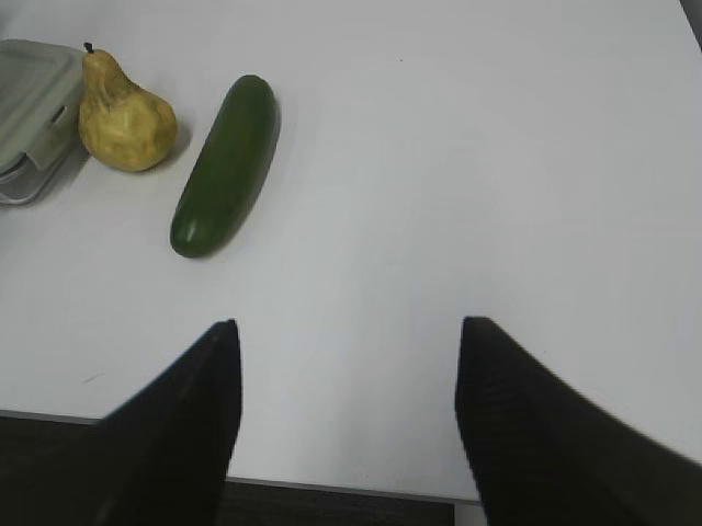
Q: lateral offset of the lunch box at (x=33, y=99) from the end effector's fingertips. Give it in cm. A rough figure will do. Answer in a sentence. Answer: To be in line with the lunch box at (x=33, y=99), the fingertips should slide 23 cm to the left.
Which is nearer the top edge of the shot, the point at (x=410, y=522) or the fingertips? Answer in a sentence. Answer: The fingertips are nearer the top of the shot than the point at (x=410, y=522).
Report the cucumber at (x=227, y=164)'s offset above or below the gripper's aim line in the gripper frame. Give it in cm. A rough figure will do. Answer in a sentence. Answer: The gripper's vertical error to the cucumber at (x=227, y=164), expressed in its own frame, is 4 cm down.
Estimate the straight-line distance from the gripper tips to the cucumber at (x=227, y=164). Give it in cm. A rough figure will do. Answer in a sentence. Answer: Distance from the claw tips to the cucumber at (x=227, y=164) is estimated at 32 cm.
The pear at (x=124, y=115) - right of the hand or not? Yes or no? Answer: no
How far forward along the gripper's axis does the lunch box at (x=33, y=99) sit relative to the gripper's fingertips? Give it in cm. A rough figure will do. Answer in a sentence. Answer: Looking down the gripper's axis, the fingertips are behind the lunch box at (x=33, y=99) by 33 cm.
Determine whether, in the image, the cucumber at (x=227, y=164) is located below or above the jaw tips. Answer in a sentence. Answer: The cucumber at (x=227, y=164) appears above the jaw tips in the image.
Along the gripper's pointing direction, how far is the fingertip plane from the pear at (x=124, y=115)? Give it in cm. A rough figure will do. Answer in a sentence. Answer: Along where the gripper points, the separation between its tips and the pear at (x=124, y=115) is 32 cm.
